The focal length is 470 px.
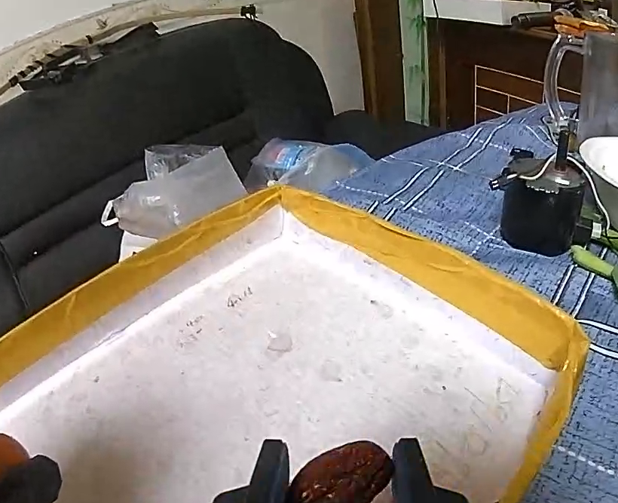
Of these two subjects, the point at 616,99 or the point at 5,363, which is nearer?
the point at 5,363

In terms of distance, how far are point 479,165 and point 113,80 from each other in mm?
803

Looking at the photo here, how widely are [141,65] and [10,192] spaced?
0.386 meters

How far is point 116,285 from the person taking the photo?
258 mm

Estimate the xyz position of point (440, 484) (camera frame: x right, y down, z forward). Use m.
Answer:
(0.056, 0.097, 0.173)

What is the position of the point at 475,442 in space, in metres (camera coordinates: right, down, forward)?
(0.076, 0.085, 0.188)

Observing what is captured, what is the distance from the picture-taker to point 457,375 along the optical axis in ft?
0.725

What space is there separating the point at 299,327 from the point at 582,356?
0.497 feet

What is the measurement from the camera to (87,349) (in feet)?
0.831

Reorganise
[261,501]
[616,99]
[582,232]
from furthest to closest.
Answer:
1. [616,99]
2. [582,232]
3. [261,501]

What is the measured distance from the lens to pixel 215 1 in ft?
3.788

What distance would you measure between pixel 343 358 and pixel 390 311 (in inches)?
1.73

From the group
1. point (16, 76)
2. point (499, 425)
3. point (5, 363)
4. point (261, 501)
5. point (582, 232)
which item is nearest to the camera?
point (261, 501)

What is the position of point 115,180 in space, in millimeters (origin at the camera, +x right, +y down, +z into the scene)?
(-393, -157, 891)

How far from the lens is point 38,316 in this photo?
226 millimetres

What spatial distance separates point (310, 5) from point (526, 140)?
1131 millimetres

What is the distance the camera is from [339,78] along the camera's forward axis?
1.485m

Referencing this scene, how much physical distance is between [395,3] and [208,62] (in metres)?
0.601

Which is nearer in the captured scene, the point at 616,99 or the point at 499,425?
the point at 499,425

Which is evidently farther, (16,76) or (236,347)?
(16,76)

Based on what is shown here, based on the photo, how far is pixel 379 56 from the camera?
1282 mm

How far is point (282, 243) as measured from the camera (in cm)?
32.7

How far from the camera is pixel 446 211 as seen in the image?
0.356 meters
